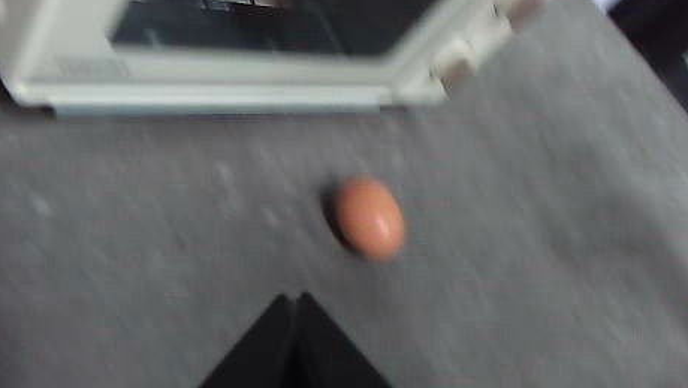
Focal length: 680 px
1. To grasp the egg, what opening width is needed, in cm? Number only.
4.6
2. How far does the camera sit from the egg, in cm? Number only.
46.6
